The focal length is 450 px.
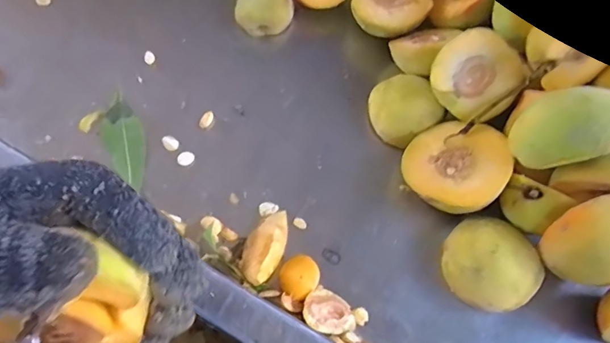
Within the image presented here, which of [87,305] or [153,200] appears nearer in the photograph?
[87,305]

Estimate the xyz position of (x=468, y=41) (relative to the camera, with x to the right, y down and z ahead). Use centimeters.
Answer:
(11.3, -9.0, 31.6)

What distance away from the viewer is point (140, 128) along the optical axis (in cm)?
35.9

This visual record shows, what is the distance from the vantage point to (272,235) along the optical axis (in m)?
0.314

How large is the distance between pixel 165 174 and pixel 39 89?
0.140 metres

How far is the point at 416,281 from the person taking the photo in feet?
1.053

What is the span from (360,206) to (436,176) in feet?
0.196

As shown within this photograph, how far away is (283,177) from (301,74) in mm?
101

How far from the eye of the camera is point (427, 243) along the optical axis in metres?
0.332

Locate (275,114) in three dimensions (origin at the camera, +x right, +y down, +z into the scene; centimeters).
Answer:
(-2.4, -4.6, 36.7)

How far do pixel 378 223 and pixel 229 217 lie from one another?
4.34 inches

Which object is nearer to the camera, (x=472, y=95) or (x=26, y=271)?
(x=26, y=271)

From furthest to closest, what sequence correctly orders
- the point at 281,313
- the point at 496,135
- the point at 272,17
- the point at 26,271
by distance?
the point at 272,17 → the point at 496,135 → the point at 281,313 → the point at 26,271

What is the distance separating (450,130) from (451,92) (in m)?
0.027

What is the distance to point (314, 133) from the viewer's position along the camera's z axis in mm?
360

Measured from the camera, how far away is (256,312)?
261mm

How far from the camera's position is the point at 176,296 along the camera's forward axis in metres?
0.182

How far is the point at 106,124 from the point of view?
0.358m

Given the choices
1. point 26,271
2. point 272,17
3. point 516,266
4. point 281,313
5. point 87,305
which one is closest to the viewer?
point 26,271

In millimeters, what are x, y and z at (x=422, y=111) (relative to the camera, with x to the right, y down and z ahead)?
(89, -46, 343)

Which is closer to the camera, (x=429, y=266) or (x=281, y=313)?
(x=281, y=313)

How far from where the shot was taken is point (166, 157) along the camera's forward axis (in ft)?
1.159

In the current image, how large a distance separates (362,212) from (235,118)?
12.6 centimetres
